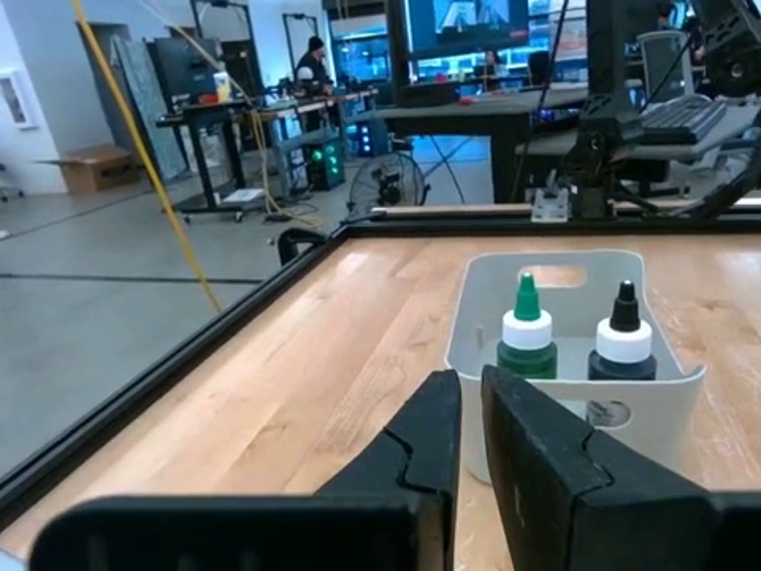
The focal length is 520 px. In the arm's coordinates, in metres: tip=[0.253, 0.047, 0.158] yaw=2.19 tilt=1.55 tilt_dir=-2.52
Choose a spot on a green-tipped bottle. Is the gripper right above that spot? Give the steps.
Green-tipped bottle: at (528, 351)
Going straight down, the gripper lands: below the image
Error right in the image ~ 0.044 m
Error up in the image ~ 0.160 m
Image right, in the arm's axes = (cos(yaw), sin(yaw)) = (cos(2.19), sin(2.19)) = (-0.580, 0.814)
Image up, in the arm's axes = (-sin(yaw), cos(yaw)) = (-0.814, -0.580)
Move = error right * image right + error up * image up = 0.044 * (-0.580, 0.814) + 0.160 * (-0.814, -0.580) = (-0.156, -0.057) m
Target = tip + move = (0.253, 0.047) + (-0.156, -0.057) = (0.097, -0.010) m
Distance to move = sqrt((-0.156)**2 + (-0.057)**2) = 0.166 m
Lined up (within 0.02 m)? 0.166 >= 0.02, so no
